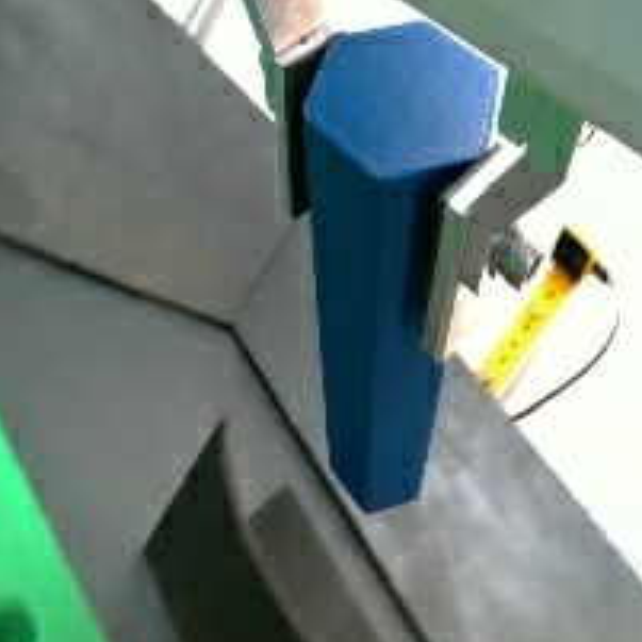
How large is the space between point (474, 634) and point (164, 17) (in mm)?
506

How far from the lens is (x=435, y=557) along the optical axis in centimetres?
43.9

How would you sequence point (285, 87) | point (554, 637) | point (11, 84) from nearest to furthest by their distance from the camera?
point (285, 87)
point (11, 84)
point (554, 637)

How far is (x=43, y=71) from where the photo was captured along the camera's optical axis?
0.39 metres

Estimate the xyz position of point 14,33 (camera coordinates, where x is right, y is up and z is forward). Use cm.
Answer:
(-21.9, 15.4, 37.3)

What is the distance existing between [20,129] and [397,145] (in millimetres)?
356

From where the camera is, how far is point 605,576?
44.2cm

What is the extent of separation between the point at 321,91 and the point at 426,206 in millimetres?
33

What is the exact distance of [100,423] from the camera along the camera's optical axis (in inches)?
12.43

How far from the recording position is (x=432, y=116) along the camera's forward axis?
123 mm

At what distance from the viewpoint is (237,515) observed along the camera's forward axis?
0.24m

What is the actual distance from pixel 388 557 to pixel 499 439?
162 mm

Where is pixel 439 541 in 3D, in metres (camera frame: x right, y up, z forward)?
(0.109, -0.152, 0.447)

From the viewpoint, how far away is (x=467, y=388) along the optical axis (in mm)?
543

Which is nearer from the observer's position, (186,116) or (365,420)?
(365,420)

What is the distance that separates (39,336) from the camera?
0.33 m

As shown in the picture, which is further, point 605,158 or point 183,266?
point 605,158

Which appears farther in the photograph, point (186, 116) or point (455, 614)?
point (186, 116)

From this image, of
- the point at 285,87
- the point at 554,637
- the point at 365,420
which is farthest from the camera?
the point at 554,637

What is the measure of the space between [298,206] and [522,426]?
1.767 feet

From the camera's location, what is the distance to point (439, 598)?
1.380 ft

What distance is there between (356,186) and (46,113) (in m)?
0.36

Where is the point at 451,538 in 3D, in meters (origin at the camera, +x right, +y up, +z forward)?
(0.121, -0.151, 0.450)
